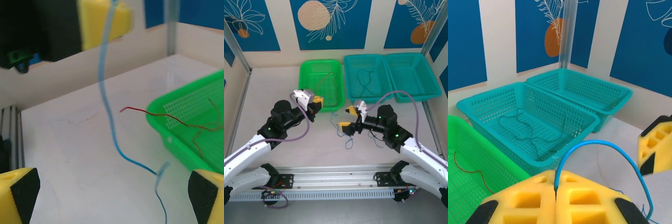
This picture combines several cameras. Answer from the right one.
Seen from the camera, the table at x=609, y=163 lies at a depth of 0.52m.
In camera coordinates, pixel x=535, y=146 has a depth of 0.54m.
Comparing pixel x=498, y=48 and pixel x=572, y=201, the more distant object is pixel x=498, y=48.
